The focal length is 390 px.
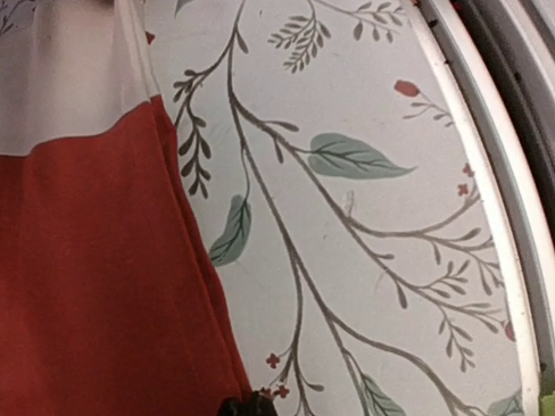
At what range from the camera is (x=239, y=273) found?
0.391 feet

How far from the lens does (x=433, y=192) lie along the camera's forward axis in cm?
11.6

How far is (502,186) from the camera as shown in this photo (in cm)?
13.5

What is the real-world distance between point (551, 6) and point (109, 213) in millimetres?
194

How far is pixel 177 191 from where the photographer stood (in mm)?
125

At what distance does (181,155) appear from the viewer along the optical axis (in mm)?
129

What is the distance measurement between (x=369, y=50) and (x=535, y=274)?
0.339ft

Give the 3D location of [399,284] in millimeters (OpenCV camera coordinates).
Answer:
(37, 23, 112)

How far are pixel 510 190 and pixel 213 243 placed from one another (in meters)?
0.11

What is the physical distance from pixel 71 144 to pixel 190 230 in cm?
6.0

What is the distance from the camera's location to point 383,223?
0.12m

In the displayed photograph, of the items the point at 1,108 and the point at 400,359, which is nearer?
the point at 400,359

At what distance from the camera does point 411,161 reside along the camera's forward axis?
11.9 centimetres

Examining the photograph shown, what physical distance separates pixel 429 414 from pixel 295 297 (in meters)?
0.06

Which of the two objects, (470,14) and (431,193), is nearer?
(431,193)

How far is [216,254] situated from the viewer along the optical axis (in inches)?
4.77

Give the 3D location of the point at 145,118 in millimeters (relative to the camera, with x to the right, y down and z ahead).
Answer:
(-46, -32, 129)

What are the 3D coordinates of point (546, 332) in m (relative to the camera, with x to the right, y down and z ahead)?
(0.104, 0.046, 0.120)

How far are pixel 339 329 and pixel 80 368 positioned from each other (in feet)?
0.29

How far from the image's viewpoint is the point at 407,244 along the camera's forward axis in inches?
4.49
